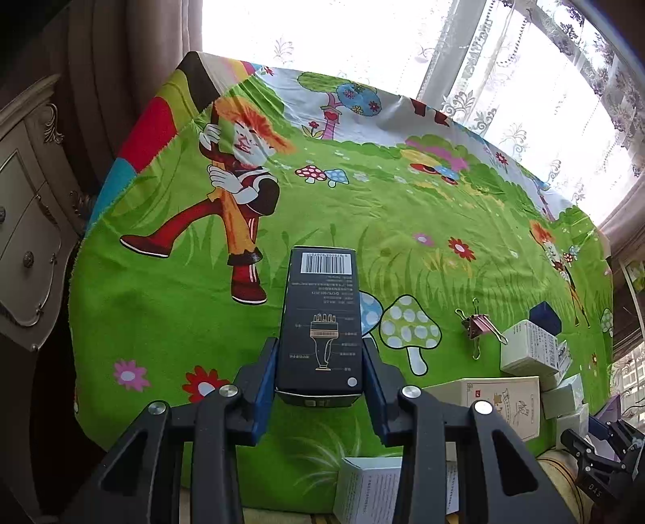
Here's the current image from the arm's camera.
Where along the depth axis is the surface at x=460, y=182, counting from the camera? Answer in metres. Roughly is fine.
Maybe 0.37m.
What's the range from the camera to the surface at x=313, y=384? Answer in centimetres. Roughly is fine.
I'd say 10cm.
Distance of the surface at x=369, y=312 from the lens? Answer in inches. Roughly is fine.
Looks like 8in.
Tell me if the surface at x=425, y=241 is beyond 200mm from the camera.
yep
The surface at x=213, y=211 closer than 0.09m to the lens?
nope
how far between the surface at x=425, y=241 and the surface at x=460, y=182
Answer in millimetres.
Approximately 225mm.
